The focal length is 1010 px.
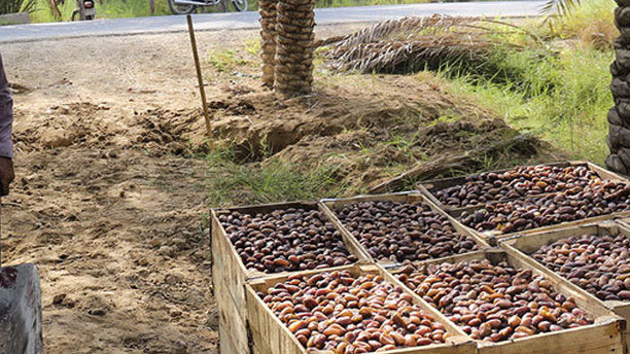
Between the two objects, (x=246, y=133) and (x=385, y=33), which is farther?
(x=385, y=33)

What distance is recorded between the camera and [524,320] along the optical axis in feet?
8.90

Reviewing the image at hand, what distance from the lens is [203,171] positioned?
349 inches

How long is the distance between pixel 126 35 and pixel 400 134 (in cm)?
813

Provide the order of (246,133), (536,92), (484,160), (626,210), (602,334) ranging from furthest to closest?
(536,92), (246,133), (484,160), (626,210), (602,334)

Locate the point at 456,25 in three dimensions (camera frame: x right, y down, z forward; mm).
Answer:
(1983, -2135, 14521)

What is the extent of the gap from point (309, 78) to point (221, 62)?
281 cm

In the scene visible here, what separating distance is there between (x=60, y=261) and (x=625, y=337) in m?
4.94

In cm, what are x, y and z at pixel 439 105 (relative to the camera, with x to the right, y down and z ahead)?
(123, -71, 1025)

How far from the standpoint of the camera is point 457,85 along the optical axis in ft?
38.5

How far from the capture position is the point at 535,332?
8.77 feet

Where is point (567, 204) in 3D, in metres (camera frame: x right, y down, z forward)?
(0.95, 0.11, 3.88)

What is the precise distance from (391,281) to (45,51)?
1245 cm

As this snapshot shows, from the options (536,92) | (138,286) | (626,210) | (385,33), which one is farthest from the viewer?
(385,33)

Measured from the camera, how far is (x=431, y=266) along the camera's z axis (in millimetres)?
3239

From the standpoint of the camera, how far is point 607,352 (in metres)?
2.67

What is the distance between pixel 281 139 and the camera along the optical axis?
9503 mm

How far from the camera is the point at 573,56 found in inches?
488

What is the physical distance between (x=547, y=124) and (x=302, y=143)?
2450 millimetres

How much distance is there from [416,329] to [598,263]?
80 centimetres

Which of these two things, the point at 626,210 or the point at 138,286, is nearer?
the point at 626,210

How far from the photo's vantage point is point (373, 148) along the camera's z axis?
8753 mm

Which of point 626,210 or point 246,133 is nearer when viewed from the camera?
point 626,210
